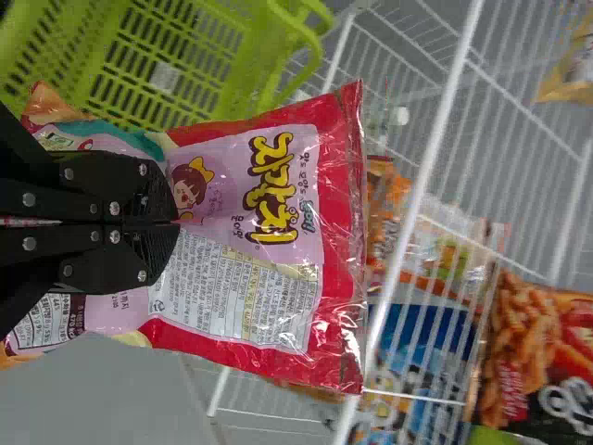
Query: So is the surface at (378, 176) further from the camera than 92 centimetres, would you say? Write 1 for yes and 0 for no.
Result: 0
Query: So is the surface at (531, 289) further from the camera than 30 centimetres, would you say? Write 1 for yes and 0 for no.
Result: 1
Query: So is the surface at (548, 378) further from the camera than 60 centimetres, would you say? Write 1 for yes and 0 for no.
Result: 0
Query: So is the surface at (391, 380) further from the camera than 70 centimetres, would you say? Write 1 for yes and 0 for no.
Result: 0
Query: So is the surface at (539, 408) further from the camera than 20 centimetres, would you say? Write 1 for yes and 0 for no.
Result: 1
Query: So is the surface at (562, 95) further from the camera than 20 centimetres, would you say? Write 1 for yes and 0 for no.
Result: 1
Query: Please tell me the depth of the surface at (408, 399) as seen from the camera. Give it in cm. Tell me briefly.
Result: Looks like 47.3 centimetres.
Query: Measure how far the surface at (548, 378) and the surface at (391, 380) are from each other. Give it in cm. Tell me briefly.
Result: ~19.3 centimetres
